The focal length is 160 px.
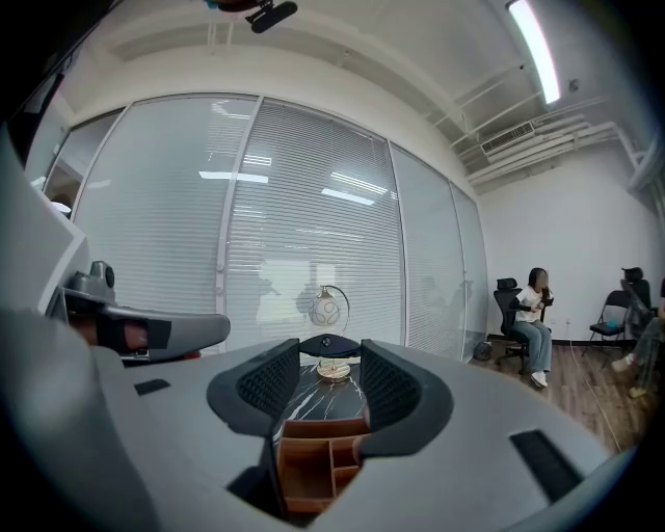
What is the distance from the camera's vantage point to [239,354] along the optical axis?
0.073m

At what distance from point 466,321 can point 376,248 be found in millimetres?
1507

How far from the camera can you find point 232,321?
1.955 ft

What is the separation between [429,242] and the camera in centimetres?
119.6

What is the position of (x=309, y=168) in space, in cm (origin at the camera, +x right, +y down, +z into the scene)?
(-13.9, -55.4, 83.1)

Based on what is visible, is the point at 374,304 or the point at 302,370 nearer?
the point at 302,370

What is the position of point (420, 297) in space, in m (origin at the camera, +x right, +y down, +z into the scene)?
(0.653, 0.256, 1.068)

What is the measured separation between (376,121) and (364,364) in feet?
5.906

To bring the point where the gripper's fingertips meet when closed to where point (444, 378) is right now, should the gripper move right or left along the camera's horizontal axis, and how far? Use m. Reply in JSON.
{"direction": "right", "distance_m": 0.056}

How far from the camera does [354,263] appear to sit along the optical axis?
2.877 ft

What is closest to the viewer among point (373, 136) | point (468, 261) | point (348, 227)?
point (348, 227)

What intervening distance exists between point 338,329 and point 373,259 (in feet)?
1.506

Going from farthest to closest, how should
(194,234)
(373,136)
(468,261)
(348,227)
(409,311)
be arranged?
(468,261)
(373,136)
(409,311)
(348,227)
(194,234)

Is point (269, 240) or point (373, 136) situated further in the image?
point (373, 136)

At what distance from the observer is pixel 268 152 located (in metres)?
0.743

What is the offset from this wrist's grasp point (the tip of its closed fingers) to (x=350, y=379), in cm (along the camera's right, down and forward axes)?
(8.1, 42.7, 45.1)

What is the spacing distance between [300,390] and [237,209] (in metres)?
0.820

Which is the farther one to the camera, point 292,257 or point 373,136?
point 373,136

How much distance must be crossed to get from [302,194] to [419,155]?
1.415 m

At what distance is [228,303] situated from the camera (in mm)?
598

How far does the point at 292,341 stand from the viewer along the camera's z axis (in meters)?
0.101

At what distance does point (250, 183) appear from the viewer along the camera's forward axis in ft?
2.272

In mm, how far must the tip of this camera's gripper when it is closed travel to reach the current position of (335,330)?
740

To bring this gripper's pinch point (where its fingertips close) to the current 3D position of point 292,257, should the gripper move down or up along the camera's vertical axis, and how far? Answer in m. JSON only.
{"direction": "up", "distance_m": 0.084}

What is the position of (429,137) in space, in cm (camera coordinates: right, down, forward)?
(129.3, -168.3, 155.7)

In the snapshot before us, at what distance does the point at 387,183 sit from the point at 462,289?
1374 millimetres

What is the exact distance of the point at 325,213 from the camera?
84.0 centimetres
